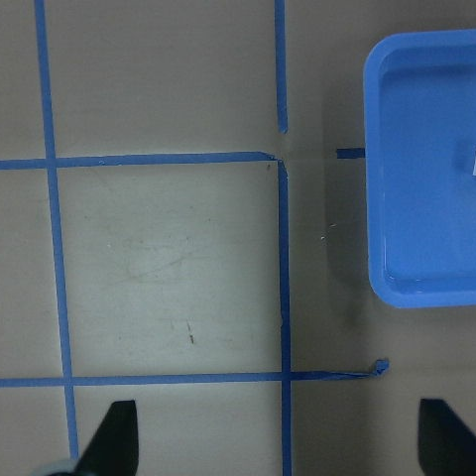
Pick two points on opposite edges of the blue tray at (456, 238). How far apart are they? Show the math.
Physical span ≈ 26.1 cm
Opposite edges: (462, 31), (462, 303)
Span in the image = 303 - 31 = 272 px
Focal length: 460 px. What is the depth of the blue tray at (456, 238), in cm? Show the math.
Depth = focal length * physical span / span in the image = 460 * 26.1 / 272 = 44.1 cm
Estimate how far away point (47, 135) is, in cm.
47.6
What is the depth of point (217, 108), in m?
0.472
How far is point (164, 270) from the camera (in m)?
0.492
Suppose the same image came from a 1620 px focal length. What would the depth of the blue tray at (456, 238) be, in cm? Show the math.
Depth = focal length * physical span / span in the image = 1620 * 26.1 / 272 = 155.4 cm
